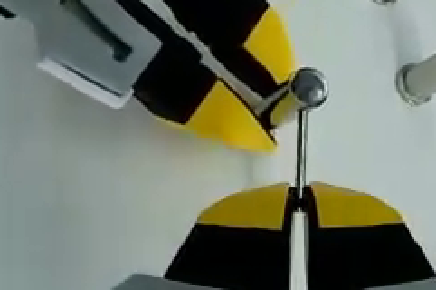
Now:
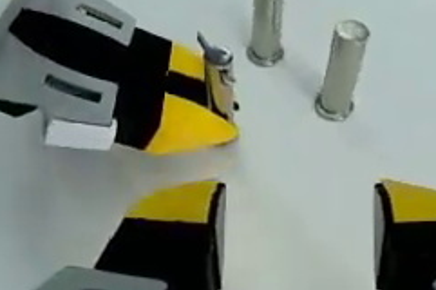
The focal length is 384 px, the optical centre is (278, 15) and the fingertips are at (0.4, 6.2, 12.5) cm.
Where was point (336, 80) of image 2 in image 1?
out of view
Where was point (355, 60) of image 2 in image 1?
out of view
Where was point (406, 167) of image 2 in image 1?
[422, 185]
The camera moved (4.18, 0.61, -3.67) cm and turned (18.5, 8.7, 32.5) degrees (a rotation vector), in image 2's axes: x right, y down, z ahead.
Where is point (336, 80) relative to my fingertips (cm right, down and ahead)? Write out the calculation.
In image 1: out of view, so can't triangulate
Depth by eye ~ 22.0 cm
Right of the camera = (x - centre x) * depth / focal length = (336 - 278) * 22.0 / 384 = 3.3 cm
Down from the camera = (y - centre y) * depth / focal length = (80 - 15) * 22.0 / 384 = 3.7 cm
Offset = (right, down, depth) - fingertips = (3.3, 3.7, 22.0) - (0.4, 6.2, 12.5) = (2.9, -2.5, 9.5) cm
Would closing now pinch that exact spot? no
